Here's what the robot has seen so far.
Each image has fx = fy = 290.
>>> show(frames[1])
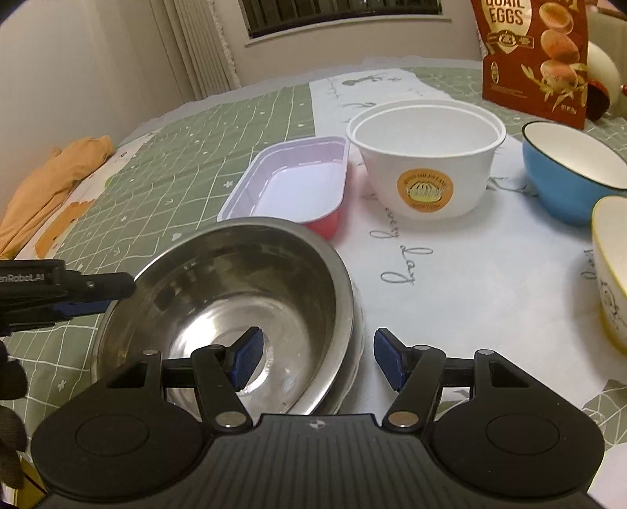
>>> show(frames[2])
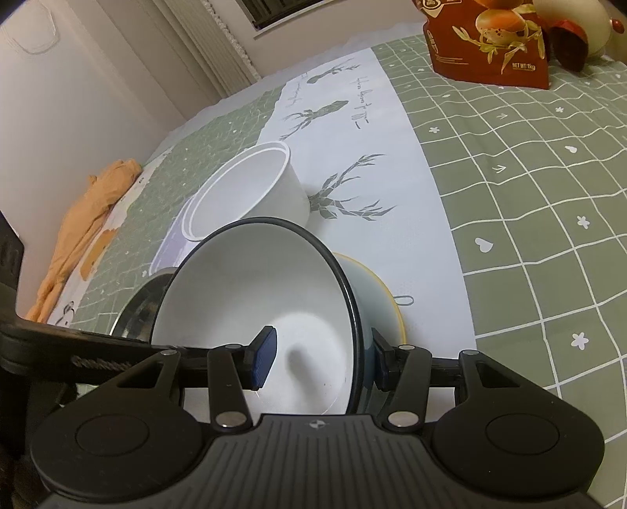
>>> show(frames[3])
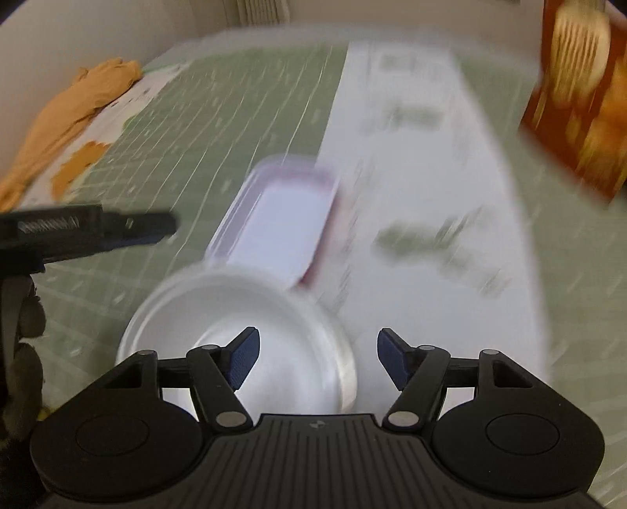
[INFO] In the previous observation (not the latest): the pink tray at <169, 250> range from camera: 16.1 inches
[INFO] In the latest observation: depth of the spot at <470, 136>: 16.3 inches
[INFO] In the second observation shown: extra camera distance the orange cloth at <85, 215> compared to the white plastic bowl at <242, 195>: 22.2 inches
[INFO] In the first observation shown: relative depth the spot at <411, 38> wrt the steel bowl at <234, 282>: 52.4 inches
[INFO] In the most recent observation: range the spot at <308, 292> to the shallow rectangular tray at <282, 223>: 3.9 inches
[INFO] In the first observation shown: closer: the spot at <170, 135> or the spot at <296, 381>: the spot at <296, 381>
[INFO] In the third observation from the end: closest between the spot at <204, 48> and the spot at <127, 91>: the spot at <127, 91>
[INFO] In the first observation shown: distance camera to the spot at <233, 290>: 7.4 inches
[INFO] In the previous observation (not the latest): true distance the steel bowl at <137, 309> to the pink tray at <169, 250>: 5.0 inches
